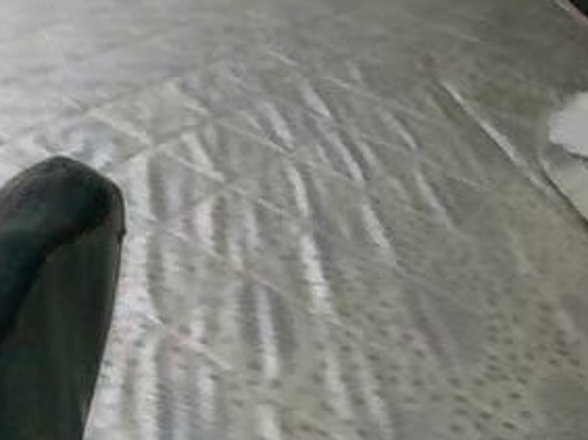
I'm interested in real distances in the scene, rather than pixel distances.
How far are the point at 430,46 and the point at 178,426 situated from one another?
2.414 feet

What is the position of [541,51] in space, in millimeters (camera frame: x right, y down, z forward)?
(355, -244, 1204)

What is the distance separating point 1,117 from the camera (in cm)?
86.0

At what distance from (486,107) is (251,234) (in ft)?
1.35

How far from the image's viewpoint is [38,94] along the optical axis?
909 millimetres

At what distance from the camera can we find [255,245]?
0.75 metres

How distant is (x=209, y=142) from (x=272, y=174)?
8.0 centimetres

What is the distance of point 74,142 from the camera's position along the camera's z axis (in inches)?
33.19

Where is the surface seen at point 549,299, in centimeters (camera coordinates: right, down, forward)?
(22.5, 6.9, 75.2)

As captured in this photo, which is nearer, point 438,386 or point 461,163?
point 438,386

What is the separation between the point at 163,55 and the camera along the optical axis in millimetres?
1024

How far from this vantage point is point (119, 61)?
993mm

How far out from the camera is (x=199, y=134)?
887 mm

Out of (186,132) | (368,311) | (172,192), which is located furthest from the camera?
(186,132)

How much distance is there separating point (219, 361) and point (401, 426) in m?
0.14

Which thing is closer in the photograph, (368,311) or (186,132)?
(368,311)

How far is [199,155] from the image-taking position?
85.3cm

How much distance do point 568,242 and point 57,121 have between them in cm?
52.4

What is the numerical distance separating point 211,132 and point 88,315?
2.671 feet

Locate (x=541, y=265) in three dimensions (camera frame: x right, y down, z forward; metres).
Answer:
(0.230, 0.042, 0.791)

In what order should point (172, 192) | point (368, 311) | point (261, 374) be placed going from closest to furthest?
point (261, 374) < point (368, 311) < point (172, 192)

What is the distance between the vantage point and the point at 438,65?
1.11 meters
